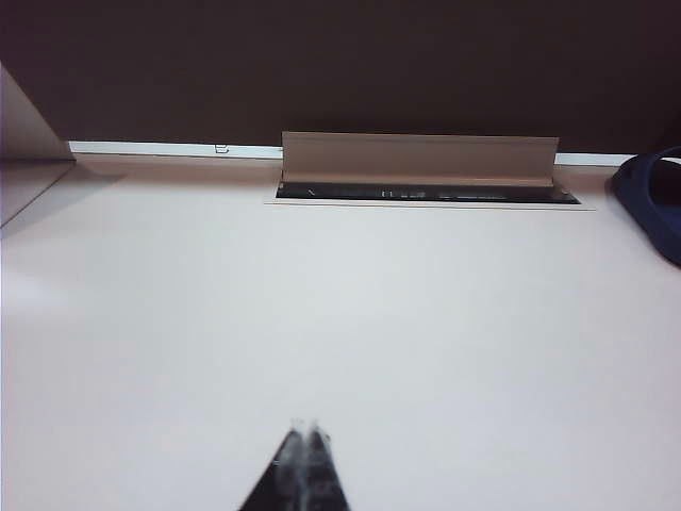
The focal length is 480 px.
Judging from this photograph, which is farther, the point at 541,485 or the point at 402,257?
the point at 402,257

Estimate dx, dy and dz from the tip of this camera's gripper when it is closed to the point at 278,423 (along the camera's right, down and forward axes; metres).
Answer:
(-0.032, 0.063, 0.192)

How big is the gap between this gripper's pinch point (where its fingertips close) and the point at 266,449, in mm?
193

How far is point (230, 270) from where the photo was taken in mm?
435

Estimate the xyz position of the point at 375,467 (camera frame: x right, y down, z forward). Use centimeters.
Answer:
(1.5, 11.6, 26.3)

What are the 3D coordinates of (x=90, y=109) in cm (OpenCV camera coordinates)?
(-33.9, -19.2, 64.5)

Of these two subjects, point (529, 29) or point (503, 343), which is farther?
point (529, 29)

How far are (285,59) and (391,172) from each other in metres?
0.195

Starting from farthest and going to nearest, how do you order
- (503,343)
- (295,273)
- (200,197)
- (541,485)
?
(200,197), (295,273), (503,343), (541,485)

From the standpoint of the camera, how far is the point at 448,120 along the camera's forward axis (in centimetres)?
65.7

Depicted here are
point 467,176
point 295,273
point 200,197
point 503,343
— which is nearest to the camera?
point 503,343

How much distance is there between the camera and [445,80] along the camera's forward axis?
0.620m

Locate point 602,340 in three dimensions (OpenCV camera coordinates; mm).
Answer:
(190, 64, 362)

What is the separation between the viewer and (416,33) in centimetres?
58.4

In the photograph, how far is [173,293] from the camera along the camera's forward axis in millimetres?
403

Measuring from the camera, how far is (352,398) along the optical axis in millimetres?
305

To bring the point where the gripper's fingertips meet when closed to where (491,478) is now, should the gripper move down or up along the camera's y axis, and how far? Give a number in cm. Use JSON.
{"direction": "down", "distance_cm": 8.2}

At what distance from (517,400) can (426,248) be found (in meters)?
0.200

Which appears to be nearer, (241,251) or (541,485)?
(541,485)

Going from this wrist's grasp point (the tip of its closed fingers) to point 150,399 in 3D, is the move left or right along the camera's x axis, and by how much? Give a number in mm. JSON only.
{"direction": "left", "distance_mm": 113}

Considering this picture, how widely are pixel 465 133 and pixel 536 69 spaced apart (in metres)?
0.115

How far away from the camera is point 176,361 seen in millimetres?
332

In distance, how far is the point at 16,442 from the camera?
0.890 feet

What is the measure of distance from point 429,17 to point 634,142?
34.6cm

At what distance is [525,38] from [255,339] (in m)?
0.488

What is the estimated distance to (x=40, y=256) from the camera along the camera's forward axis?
1.479ft

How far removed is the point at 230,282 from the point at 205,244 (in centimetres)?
7.7
